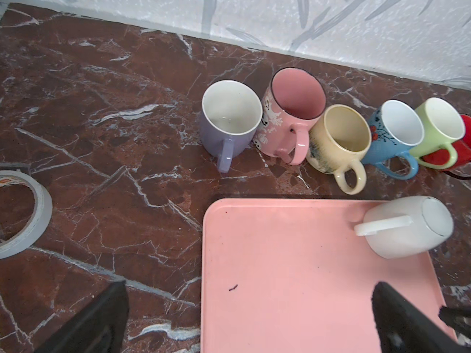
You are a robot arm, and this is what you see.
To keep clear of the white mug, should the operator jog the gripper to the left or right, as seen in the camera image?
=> left
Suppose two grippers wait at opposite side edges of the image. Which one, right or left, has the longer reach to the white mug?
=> left
